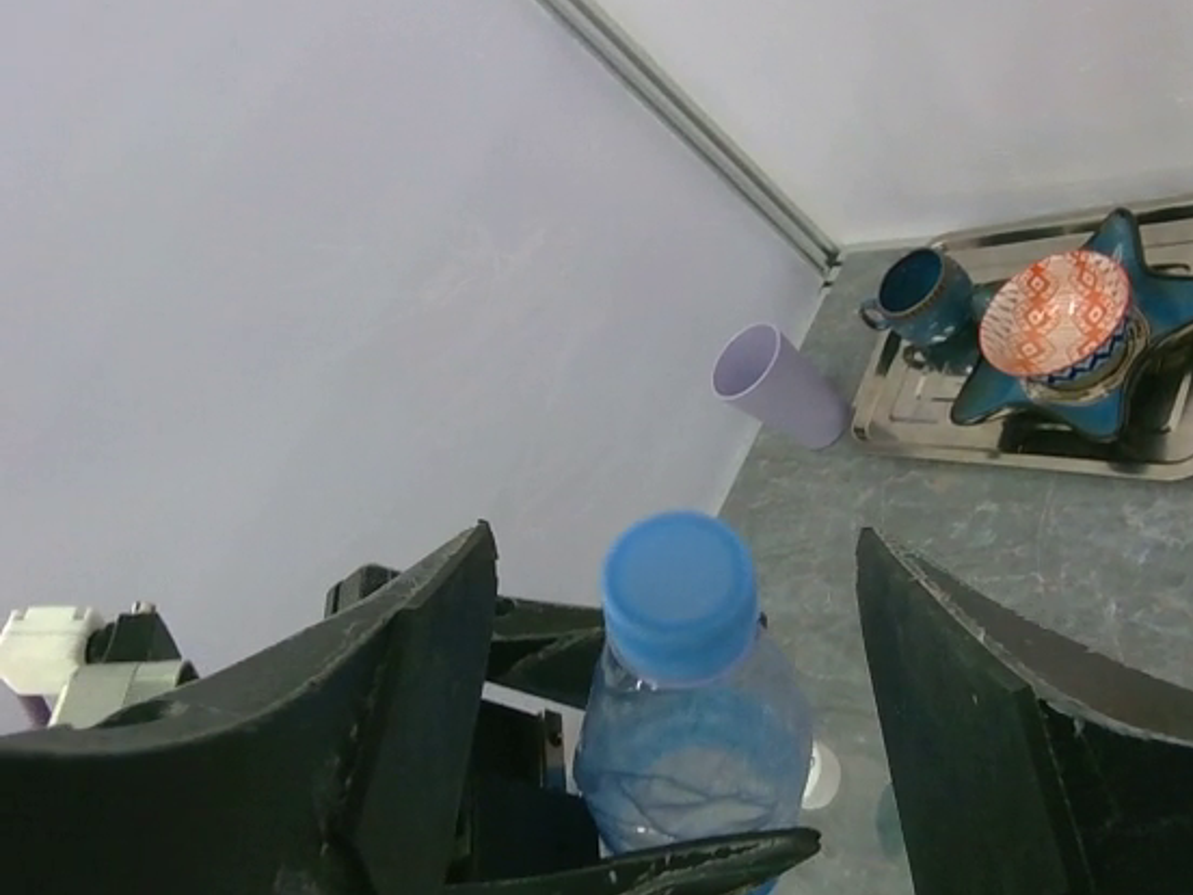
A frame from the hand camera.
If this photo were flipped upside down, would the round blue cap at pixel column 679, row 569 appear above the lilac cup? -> yes
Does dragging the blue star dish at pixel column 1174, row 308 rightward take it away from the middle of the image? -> yes
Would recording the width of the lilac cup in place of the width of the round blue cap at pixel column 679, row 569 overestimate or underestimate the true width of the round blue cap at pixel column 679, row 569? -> overestimate
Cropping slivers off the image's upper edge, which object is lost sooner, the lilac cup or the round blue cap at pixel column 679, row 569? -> the lilac cup
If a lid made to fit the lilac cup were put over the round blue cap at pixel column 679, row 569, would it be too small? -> no
